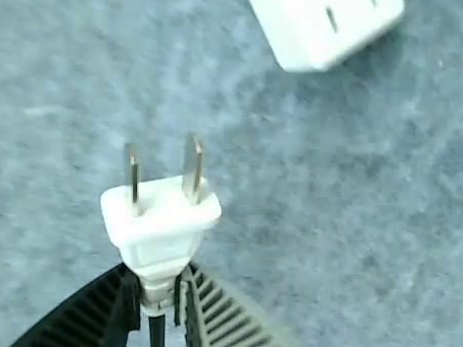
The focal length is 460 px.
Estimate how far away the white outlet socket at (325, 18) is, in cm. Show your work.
True size ≈ 3.6 cm
Opposite edges: (257, 18), (400, 18)
Apparent size = 400 - 257 = 143 px
Distance = focal length * true size / apparent size = 460 * 3.6 / 143 = 11.6 cm
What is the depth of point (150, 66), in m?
0.14
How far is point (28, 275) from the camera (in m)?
0.18
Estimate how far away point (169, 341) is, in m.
0.19
